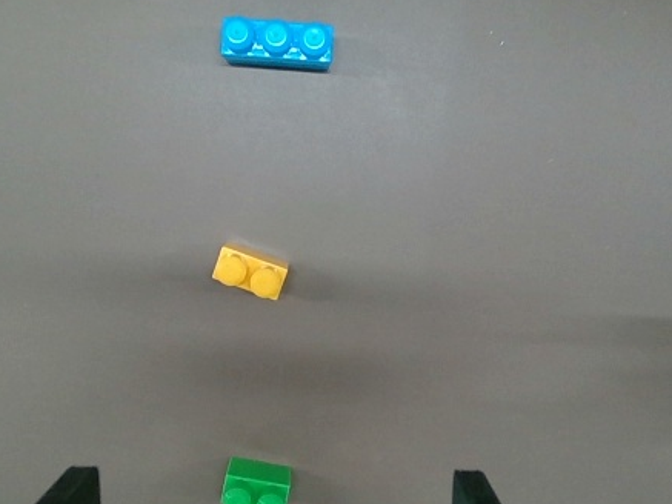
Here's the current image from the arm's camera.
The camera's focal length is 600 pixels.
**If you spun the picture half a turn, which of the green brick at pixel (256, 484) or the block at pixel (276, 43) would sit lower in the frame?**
The block.

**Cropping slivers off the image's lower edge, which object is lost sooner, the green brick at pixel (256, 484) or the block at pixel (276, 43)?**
The green brick.

